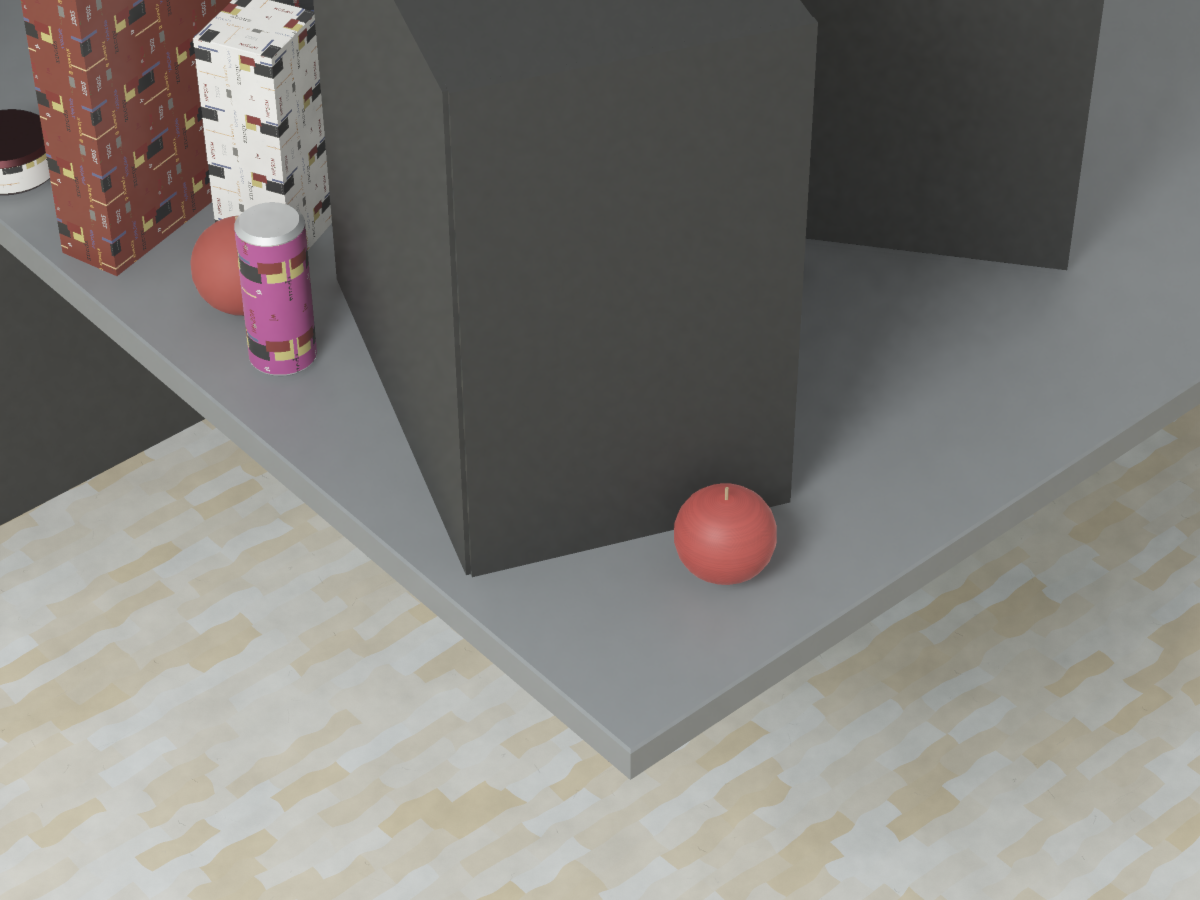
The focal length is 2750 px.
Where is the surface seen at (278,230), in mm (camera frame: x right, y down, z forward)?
(-240, -164, 2057)

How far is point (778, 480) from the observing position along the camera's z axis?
2009mm

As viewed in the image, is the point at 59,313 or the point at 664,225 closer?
the point at 664,225

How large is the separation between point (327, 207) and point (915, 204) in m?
0.482

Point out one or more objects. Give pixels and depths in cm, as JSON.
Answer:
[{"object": "box", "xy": [264, 111], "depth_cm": 214.4}]

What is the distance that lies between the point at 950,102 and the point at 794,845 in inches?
31.26

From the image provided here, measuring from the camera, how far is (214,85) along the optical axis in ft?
7.051

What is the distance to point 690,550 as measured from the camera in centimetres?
192.9

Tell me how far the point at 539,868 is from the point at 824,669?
38.3 centimetres

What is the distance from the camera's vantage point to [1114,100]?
7.937 feet

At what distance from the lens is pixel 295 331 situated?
2110 mm

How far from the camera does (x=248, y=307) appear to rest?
2100 millimetres

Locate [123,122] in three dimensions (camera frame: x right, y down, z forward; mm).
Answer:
(-375, -257, 2166)

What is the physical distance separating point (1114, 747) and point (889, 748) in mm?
220

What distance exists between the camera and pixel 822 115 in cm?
218.3

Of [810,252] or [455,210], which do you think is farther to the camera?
[810,252]

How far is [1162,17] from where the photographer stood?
2.520 m

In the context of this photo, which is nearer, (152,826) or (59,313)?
(152,826)
